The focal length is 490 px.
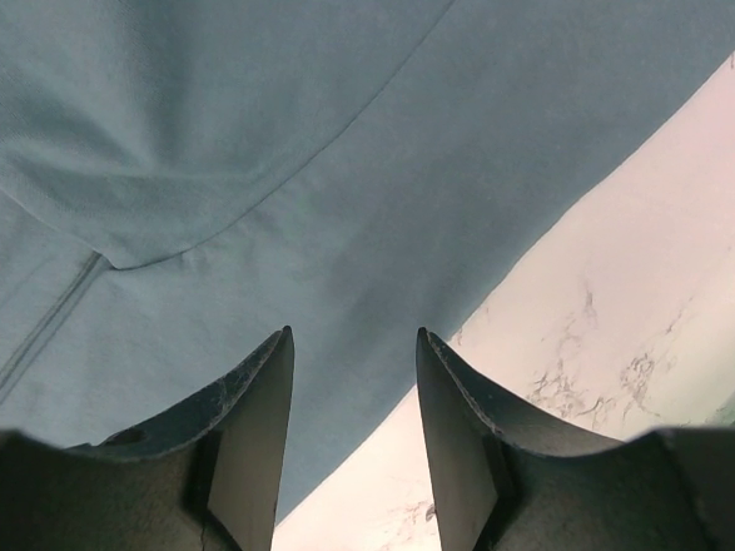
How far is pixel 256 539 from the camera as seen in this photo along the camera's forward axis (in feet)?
0.314

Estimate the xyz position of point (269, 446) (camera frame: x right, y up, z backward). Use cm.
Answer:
(-2.2, -3.8, -10.8)

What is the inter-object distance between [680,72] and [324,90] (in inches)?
5.44

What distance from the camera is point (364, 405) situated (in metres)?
0.216

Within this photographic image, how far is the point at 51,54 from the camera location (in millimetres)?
148

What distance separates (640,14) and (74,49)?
0.637ft

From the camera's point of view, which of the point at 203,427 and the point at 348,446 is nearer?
the point at 203,427

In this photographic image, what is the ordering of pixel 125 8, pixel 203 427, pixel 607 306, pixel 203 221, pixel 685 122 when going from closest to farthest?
pixel 203 427, pixel 125 8, pixel 203 221, pixel 685 122, pixel 607 306

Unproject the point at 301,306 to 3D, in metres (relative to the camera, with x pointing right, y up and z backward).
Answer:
(-0.026, -0.012, -0.193)

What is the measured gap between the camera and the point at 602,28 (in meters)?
0.177

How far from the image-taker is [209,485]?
0.066 metres

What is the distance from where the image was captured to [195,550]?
66 mm

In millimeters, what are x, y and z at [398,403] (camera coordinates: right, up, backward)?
(14, -57, -220)

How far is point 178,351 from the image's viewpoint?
190 mm

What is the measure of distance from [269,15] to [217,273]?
0.090 m

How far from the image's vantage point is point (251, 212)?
0.579ft

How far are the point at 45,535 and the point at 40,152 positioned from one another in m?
0.155

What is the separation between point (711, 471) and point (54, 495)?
4.9cm

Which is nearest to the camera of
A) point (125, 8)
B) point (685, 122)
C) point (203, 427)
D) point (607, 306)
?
point (203, 427)

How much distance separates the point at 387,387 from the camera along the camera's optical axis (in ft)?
0.704

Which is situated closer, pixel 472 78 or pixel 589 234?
pixel 472 78

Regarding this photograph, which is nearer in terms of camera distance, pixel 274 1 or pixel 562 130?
pixel 274 1
